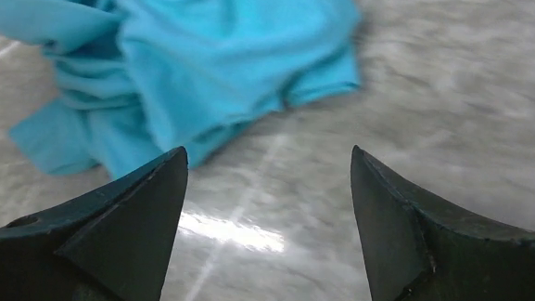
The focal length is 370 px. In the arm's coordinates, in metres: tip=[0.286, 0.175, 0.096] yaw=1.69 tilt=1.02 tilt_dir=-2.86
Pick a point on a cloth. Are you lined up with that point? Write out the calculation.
Cloth: at (186, 17)
Spot straight below the gripper: (309, 158)
Offset right in the picture ≈ -0.054 m
Offset up in the picture ≈ 0.075 m
Picture right, in the arm's axes = (cos(yaw), sin(yaw)) = (cos(1.69), sin(1.69)) = (-0.119, 0.993)
Picture up, in the arm's axes = (-sin(yaw), cos(yaw)) = (-0.993, -0.119)
Move = offset right × picture right + offset up × picture up = -0.054 × (-0.119, 0.993) + 0.075 × (-0.993, -0.119) = (-0.068, -0.063) m
Goal = tip + move = (0.286, 0.175) + (-0.068, -0.063) = (0.218, 0.112) m
Distance to move = √((-0.068)² + (-0.063)²) = 0.093 m
Lined up (within 0.02 m)? 0.093 ≥ 0.02, so no
